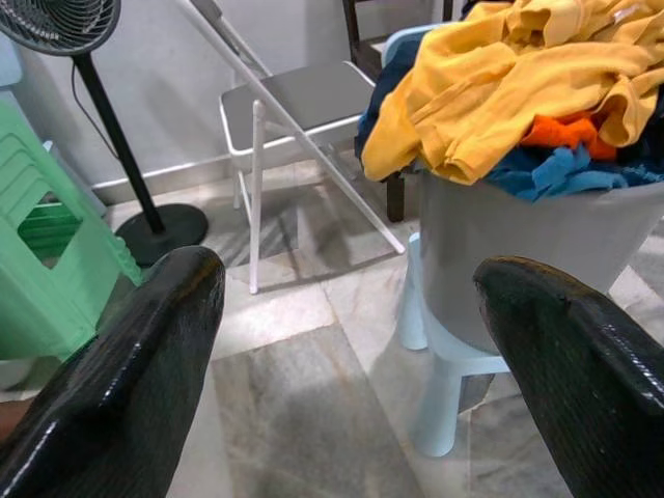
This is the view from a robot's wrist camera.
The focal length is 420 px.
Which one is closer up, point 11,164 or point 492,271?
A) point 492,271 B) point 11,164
A
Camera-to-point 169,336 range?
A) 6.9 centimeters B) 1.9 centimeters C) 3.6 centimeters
A
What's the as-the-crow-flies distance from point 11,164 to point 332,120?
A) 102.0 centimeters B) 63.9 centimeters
B
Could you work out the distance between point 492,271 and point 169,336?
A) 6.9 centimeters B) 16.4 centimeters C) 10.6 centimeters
A
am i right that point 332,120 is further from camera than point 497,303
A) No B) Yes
B
